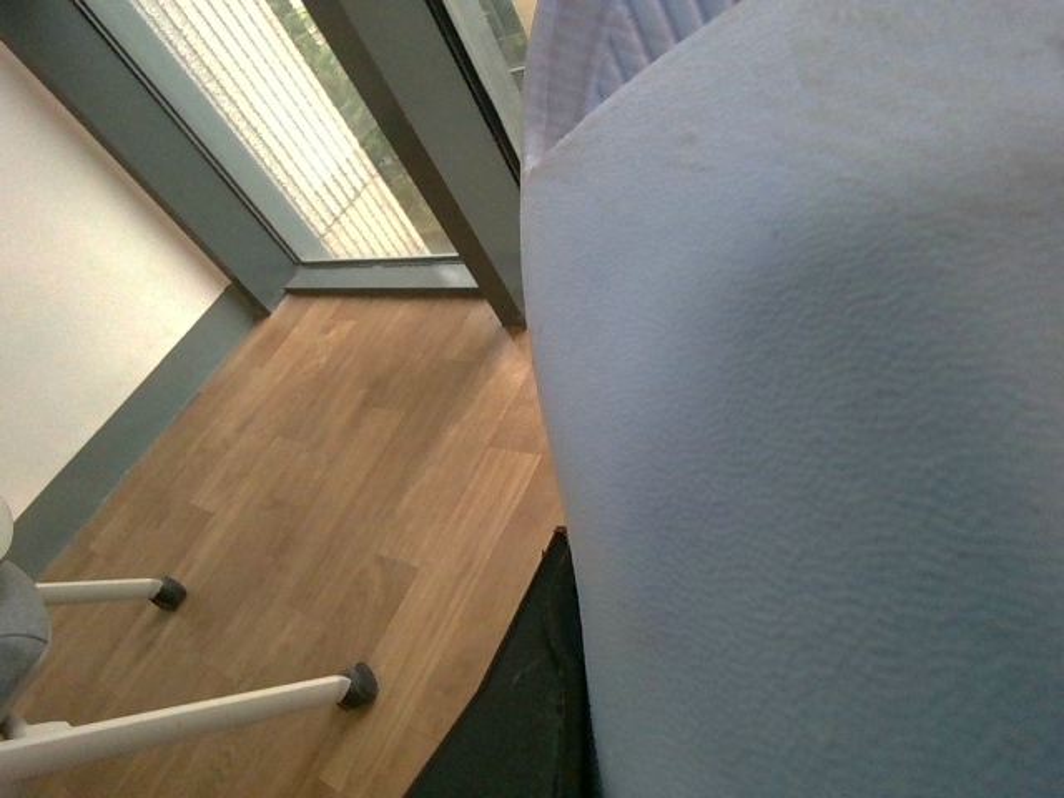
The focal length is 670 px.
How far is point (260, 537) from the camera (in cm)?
108.9
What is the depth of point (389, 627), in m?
0.858
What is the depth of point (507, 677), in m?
0.066
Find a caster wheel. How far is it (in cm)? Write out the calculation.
Location: (363, 682)
Opposite edges: (358, 664), (358, 705)
Apparent size = 705 - 664 = 41 px
Physical size ≈ 4.7 cm
Depth = focal length * physical size / apparent size = 670 * 4.7 / 41 = 76.8 cm
